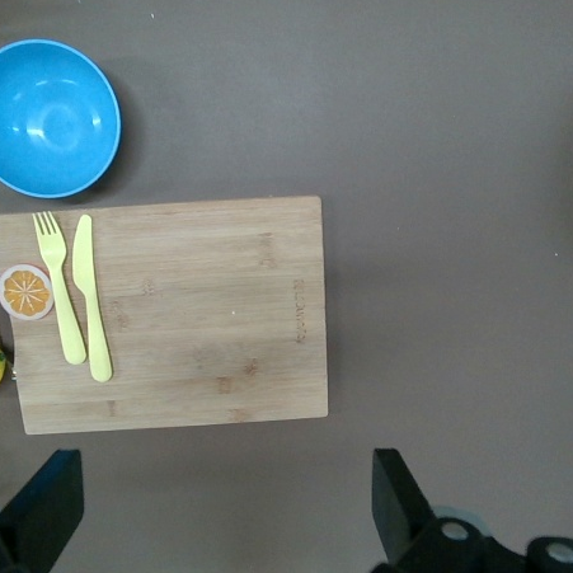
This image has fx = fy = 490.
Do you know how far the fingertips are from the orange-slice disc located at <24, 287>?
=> 40.2 cm
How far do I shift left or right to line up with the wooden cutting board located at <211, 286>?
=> left by 3.9 cm
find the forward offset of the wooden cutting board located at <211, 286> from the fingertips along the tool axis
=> 34.3 cm
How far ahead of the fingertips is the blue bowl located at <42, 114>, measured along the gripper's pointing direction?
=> 31.6 cm
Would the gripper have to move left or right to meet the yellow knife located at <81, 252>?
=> left
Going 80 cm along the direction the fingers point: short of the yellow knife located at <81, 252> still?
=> no
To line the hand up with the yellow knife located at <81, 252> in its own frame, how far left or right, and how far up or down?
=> left by 16.7 cm / up by 5.5 cm
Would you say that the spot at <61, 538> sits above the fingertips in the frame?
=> no
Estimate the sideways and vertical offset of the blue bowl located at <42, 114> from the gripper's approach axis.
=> left by 19.6 cm / up by 18.5 cm
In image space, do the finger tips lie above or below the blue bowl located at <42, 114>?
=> below
